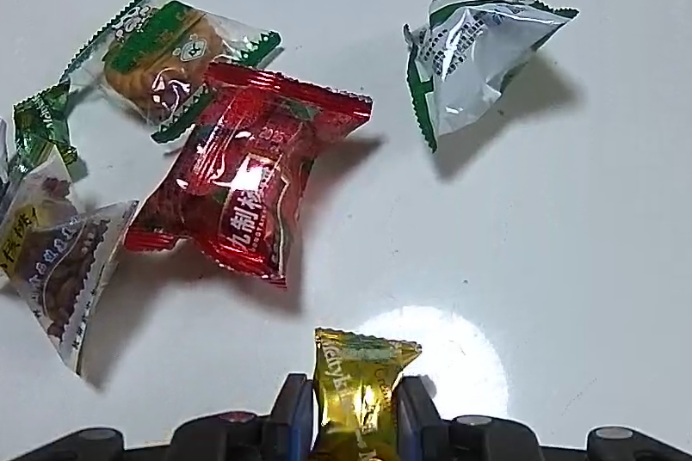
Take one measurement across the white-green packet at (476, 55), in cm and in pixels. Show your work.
True span ≈ 3.7 cm
Endpoints: (429, 11), (508, 84)
Apparent span = √((508 − 429)² + (84 − 11)²) = 108 px
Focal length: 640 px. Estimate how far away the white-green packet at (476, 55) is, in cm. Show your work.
Depth = focal length × true span / apparent span = 640 × 3.7 / 108 = 21.9 cm
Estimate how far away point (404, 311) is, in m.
0.204
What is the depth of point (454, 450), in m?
0.098
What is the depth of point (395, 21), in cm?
26.0
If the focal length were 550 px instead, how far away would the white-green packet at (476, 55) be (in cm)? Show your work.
Depth = focal length × true span / apparent span = 550 × 3.7 / 108 = 18.8 cm
